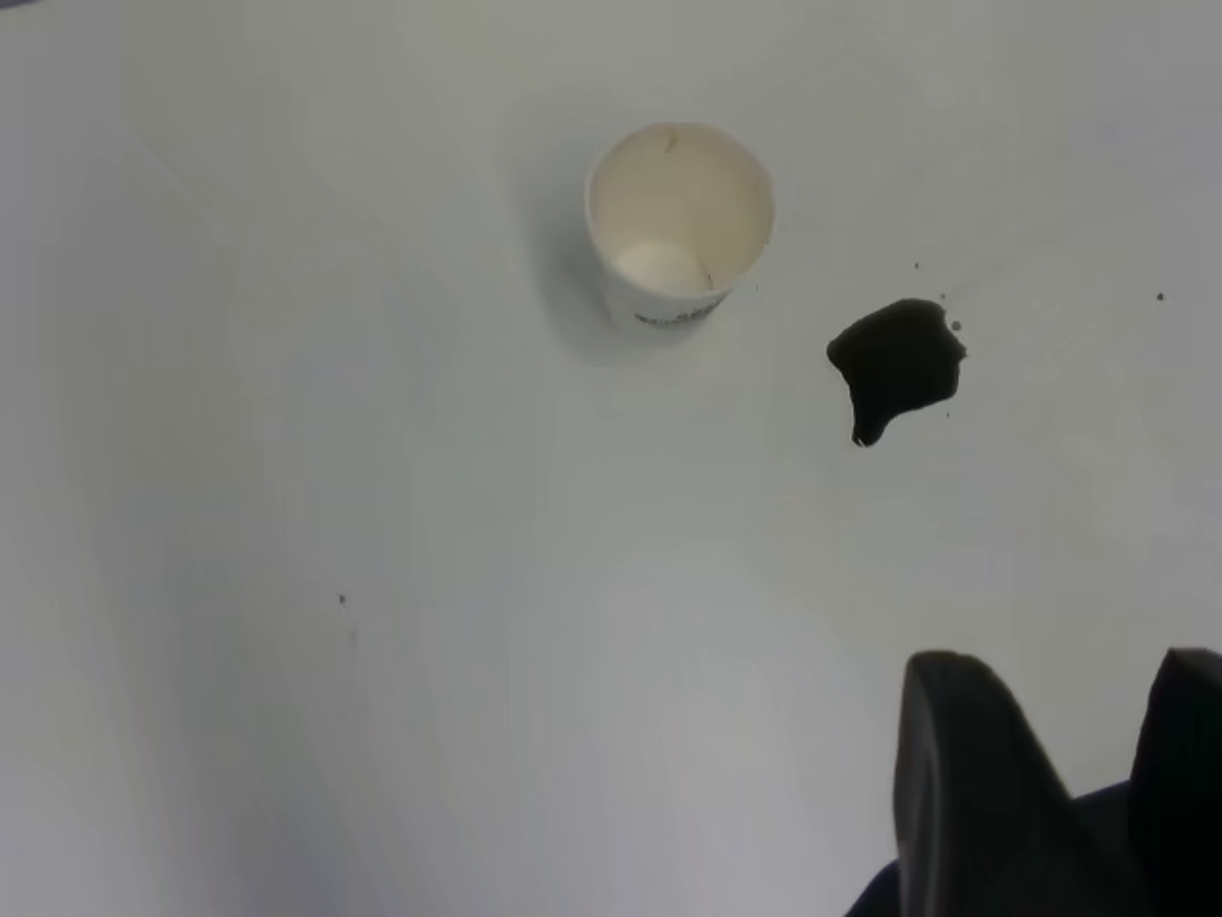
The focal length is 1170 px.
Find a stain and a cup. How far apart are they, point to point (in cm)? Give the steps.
Stain: pixel (898, 365), depth: about 65.2 cm
Cup: pixel (678, 218), depth: about 63.0 cm
Offset in the image plane: about 14.5 cm
Depth offset = 65.2 - 63.0 = 2.2 cm
Distance = sqrt(offset in the image plane^2 + depth offset^2) = sqrt(14.5^2 + 2.2^2) = 14.7 cm
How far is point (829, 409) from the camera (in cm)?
64.3
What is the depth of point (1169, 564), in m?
0.642
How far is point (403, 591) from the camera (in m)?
0.604
